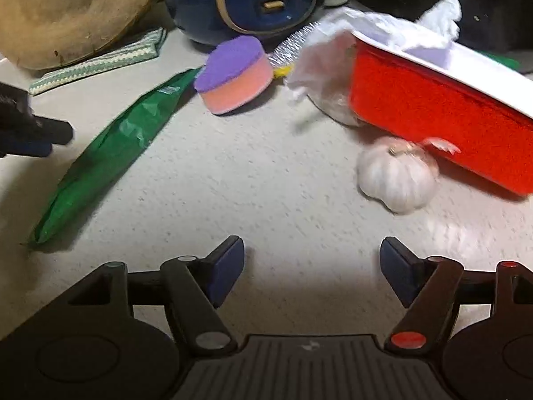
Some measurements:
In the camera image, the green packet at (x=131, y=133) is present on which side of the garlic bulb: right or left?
left
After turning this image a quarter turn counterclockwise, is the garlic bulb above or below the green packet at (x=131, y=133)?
above
